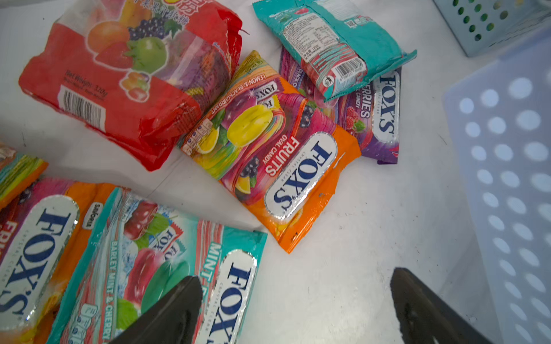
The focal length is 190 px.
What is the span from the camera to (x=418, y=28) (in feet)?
0.903

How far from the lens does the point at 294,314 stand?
194 millimetres

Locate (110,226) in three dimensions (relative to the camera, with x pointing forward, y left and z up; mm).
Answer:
(178, 160, -47)

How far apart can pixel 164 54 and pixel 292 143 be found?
12.9 centimetres

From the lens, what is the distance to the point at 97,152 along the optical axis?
7.72 inches

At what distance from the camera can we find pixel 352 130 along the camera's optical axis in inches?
7.67

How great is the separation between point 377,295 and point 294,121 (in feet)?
0.631

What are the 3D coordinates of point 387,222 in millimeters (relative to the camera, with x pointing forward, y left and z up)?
(222, -119, -53)

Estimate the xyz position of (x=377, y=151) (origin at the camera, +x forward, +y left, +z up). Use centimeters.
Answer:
(20.0, -9.7, 2.0)

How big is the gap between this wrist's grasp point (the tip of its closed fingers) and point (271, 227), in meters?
0.088

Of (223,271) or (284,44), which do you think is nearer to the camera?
(223,271)

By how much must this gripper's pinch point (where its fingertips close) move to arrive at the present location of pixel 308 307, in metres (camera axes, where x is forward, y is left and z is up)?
(0.101, -0.026, -0.078)

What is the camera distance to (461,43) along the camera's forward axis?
253 mm

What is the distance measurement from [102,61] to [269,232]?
0.203 m

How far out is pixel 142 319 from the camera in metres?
0.064

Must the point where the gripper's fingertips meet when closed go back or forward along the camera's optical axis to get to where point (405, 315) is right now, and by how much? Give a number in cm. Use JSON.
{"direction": "back", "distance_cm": 2.1}

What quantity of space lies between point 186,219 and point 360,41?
0.239m

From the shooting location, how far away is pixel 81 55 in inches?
6.28

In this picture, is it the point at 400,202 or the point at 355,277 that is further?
the point at 400,202

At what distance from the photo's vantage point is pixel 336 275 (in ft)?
0.673

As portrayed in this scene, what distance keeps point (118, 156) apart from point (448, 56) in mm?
433

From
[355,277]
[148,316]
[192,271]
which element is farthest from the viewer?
[355,277]

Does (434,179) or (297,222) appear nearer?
(297,222)

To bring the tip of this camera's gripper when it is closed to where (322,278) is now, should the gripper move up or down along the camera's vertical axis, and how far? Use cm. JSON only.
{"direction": "down", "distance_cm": 5.4}

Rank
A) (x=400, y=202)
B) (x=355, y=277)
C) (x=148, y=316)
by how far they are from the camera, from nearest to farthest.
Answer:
1. (x=148, y=316)
2. (x=355, y=277)
3. (x=400, y=202)

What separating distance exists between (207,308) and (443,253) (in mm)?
261

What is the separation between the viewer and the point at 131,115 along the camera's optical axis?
15.4 centimetres
